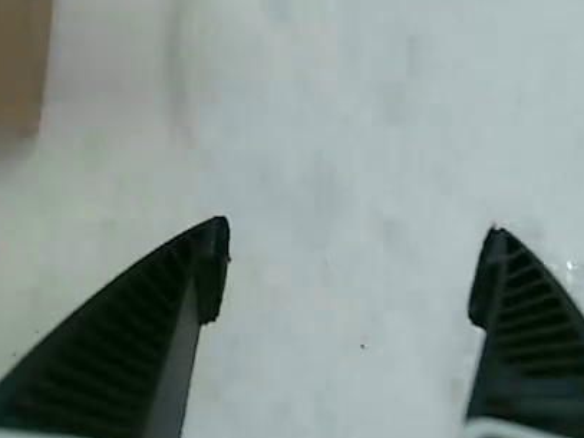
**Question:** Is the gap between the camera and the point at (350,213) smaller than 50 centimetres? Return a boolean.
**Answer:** True

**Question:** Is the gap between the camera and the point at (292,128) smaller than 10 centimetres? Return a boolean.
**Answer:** False

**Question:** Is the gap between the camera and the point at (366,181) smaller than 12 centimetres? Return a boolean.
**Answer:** False

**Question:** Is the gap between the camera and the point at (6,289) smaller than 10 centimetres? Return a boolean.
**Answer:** False

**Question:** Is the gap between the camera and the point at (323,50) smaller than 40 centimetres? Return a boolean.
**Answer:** True

